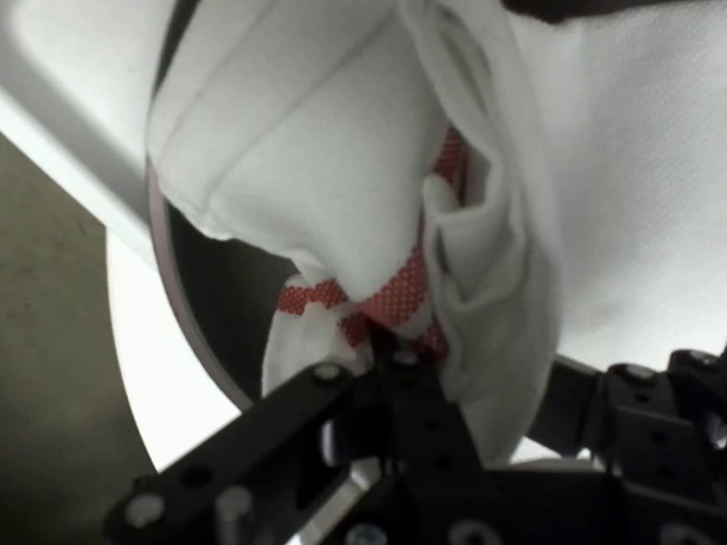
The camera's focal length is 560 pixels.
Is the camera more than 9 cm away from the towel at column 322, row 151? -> Yes
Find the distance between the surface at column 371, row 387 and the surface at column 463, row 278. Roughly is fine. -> Approx. 3 cm
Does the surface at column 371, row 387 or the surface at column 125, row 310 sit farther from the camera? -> The surface at column 125, row 310
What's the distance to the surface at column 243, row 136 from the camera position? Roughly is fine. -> Approx. 13 cm
